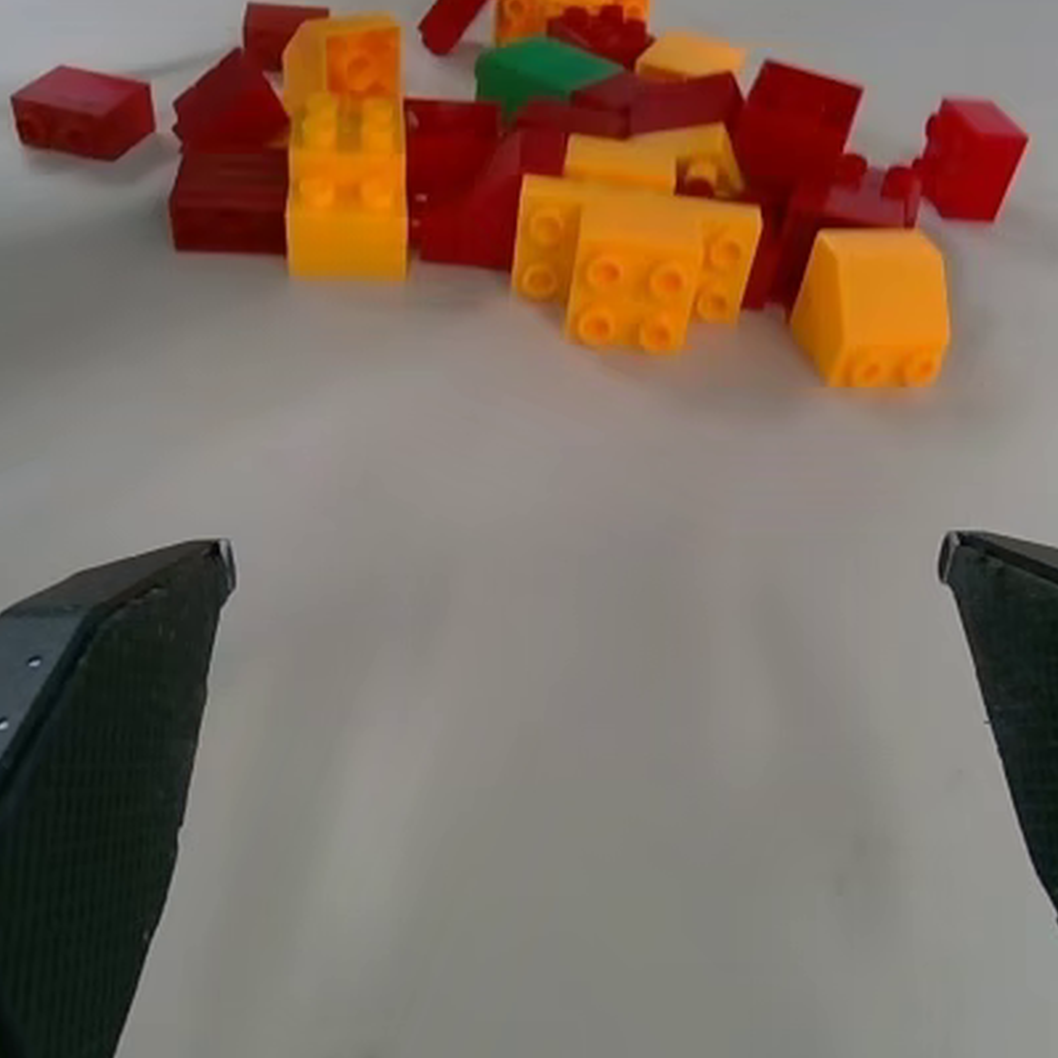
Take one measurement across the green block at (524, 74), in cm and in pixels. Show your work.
True size ≈ 3.8 cm
Edge pixels: (474, 93), (584, 53)
Apparent size = √((584 - 474)² + (93 - 53)²) = 117 px
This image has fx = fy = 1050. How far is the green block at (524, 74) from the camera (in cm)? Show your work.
Depth = focal length × true size / apparent size = 1050 × 3.8 / 117 = 34.1 cm
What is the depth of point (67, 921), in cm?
6.6
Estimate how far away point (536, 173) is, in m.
0.274
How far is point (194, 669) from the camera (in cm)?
9.2
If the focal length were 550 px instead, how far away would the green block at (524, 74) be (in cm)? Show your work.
Depth = focal length × true size / apparent size = 550 × 3.8 / 117 = 17.9 cm
